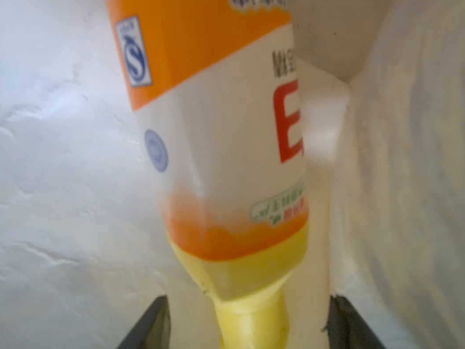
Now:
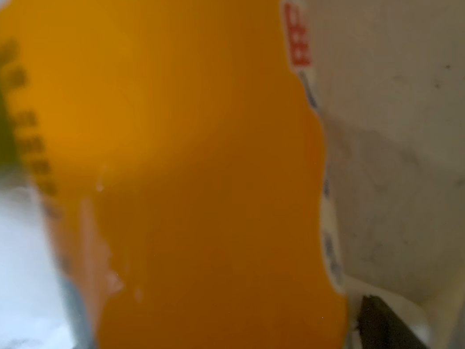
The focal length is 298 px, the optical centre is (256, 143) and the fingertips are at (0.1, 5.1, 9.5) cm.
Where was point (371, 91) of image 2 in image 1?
out of view
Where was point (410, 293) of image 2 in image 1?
[338, 75]
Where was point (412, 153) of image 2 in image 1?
out of view
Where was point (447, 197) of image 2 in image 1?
out of view
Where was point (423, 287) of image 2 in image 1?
[346, 71]
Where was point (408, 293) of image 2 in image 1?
[336, 74]
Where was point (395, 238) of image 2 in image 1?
[327, 30]
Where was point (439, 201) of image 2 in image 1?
out of view
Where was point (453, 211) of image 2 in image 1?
[368, 6]
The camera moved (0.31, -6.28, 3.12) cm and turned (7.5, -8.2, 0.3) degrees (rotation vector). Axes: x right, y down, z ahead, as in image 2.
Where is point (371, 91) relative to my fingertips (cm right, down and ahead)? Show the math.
Match in image 1: out of view, so can't triangulate
Estimated depth ≈ 9.3 cm
Right of the camera = (x − centre x) × depth ÷ focal length = (371 − 256) × 9.3 ÷ 298 = 3.6 cm
Down from the camera = (y − centre y) × depth ÷ focal length = (91 − 143) × 9.3 ÷ 298 = -1.6 cm
Offset = (right, down, depth) − fingertips = (3.6, -1.6, 9.3) − (0.1, 5.1, 9.5) = (3.5, -6.7, -0.2) cm
Between the fingers? no
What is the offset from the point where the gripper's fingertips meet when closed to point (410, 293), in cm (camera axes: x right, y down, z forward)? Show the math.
Match in image 1: (338, 75)
Lens distortion: small, but non-square pixels can throw off triangulation
Estimated depth ≈ 10.8 cm
Right of the camera ≈ 5.6 cm
Down from the camera ≈ 5.1 cm
Offset = (right, down, depth) − fingertips = (5.6, 5.1, 10.8) − (0.1, 5.1, 9.5) = (5.5, 0.0, 1.3) cm
Between the fingers? no
